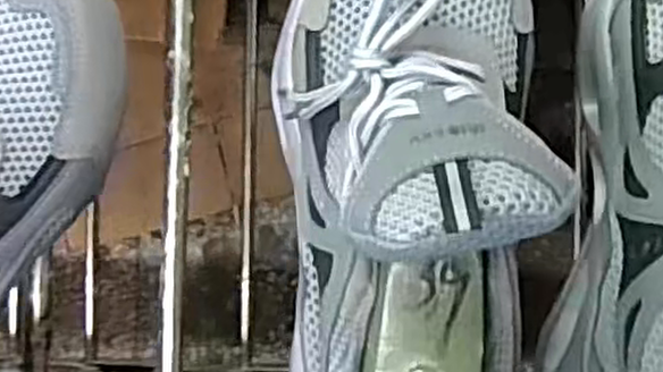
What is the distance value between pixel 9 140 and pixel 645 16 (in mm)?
273

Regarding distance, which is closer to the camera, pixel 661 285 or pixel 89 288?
pixel 661 285

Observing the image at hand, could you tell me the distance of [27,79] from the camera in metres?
0.364

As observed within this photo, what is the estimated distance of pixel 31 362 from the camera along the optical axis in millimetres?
422

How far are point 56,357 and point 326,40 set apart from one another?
489 millimetres

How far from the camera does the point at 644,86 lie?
1.127ft

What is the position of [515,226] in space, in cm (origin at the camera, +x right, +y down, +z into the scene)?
(5.4, 1.2, 24.9)

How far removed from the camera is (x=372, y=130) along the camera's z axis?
0.298 meters

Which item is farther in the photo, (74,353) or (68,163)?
(74,353)

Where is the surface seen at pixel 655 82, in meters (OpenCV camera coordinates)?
(0.127, -0.041, 0.338)

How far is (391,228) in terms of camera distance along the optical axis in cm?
25.0

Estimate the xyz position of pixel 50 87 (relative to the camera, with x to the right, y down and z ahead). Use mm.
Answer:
(-125, -44, 365)

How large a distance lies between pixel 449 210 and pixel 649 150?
129mm

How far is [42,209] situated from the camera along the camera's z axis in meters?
0.372

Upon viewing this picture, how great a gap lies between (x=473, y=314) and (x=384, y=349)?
3.1 cm

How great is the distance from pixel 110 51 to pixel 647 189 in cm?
23.7

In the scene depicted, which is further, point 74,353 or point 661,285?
point 74,353

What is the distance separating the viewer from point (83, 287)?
0.741m

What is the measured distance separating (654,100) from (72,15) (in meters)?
0.243

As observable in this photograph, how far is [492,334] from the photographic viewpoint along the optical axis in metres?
0.296

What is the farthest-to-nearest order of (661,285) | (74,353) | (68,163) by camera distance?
(74,353)
(68,163)
(661,285)

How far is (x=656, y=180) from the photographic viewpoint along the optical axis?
12.73 inches

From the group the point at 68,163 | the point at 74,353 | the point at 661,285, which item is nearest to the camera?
the point at 661,285
